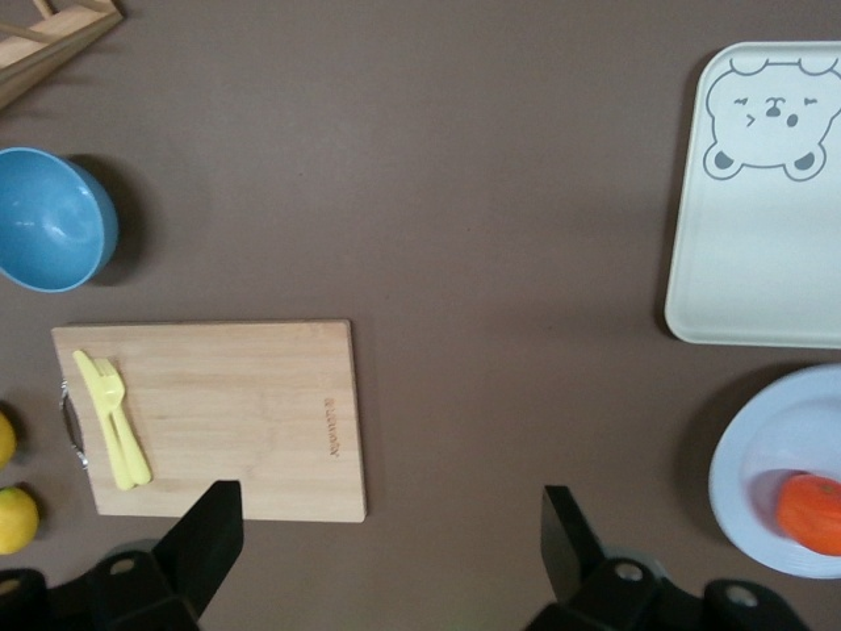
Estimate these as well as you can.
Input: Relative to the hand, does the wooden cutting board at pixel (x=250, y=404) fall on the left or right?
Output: Left!
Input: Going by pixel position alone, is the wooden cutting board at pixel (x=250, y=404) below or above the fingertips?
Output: In the frame, the wooden cutting board at pixel (x=250, y=404) is above the fingertips.
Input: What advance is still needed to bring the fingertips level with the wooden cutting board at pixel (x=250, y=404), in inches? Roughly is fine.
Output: Something like 15 in.
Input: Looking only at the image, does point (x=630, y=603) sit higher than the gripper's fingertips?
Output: No.
